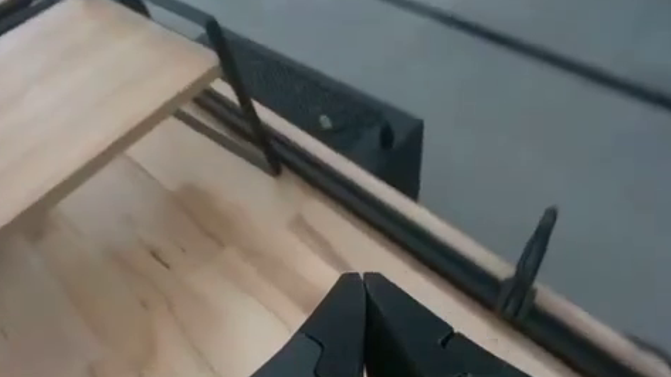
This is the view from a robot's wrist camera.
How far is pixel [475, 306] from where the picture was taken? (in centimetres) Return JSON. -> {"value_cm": 35.4}
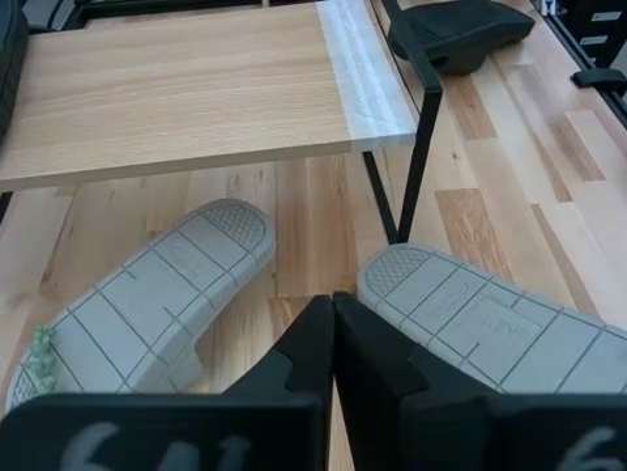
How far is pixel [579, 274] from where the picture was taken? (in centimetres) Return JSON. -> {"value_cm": 37.5}
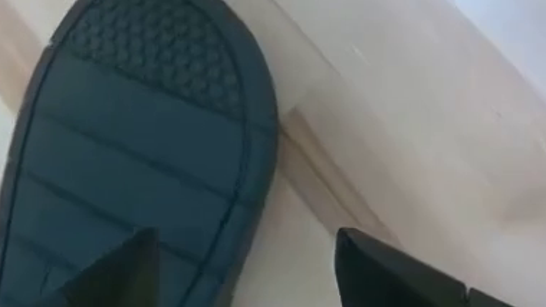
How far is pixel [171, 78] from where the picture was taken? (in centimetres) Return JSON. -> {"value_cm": 14.9}
